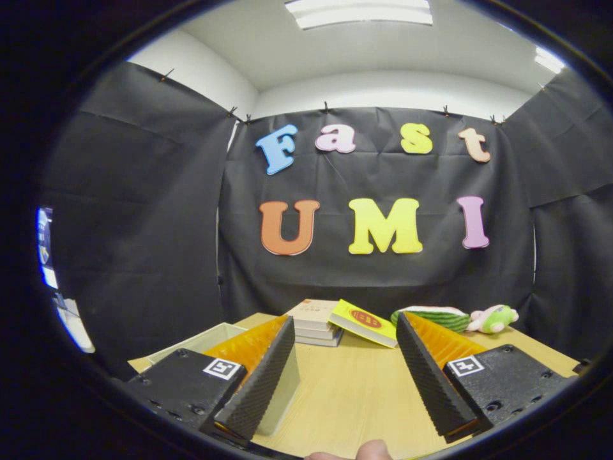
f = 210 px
Looking through the camera, the yellow book @ (365, 322) is about 594 millimeters away.
Measured from the camera, the pale storage box @ (204, 340) is 352 millimeters away.
Checking pixel (416, 170) against pixel (355, 388), the farther from the camera turns out to be pixel (416, 170).
Going straight from the yellow book @ (365, 322) to the pale storage box @ (204, 340) covers 487 millimeters.
